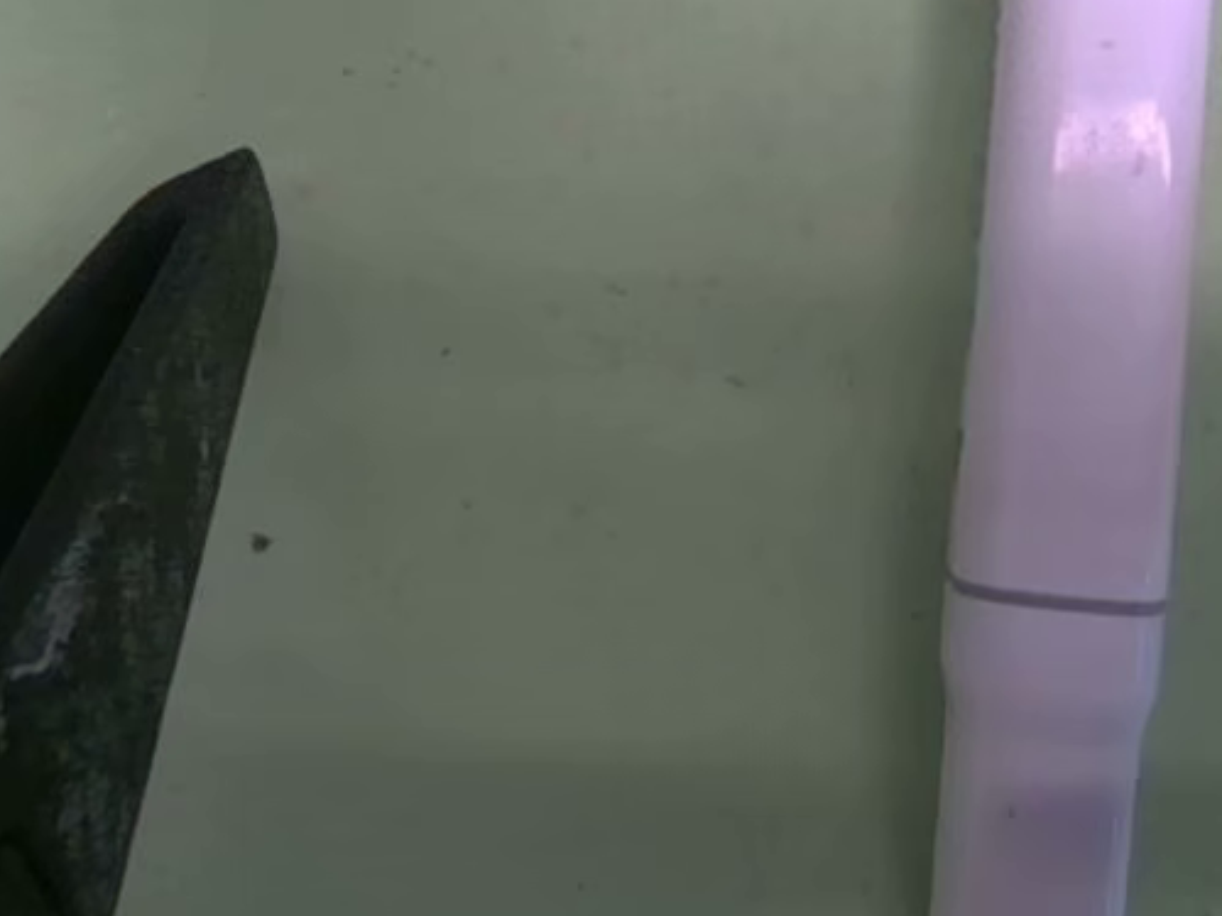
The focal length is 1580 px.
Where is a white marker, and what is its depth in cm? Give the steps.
Location: (1088, 224)
Edges: (985, 219), (1192, 234)
Apparent span = √((1192 - 985)² + (234 - 219)²) = 208 px
Physical span ≈ 1.4 cm
Distance from the camera = focal length × physical span / apparent span = 1580 × 1.4 / 208 = 10.6 cm
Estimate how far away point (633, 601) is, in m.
0.117
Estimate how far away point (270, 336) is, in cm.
11.8
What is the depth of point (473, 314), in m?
0.117
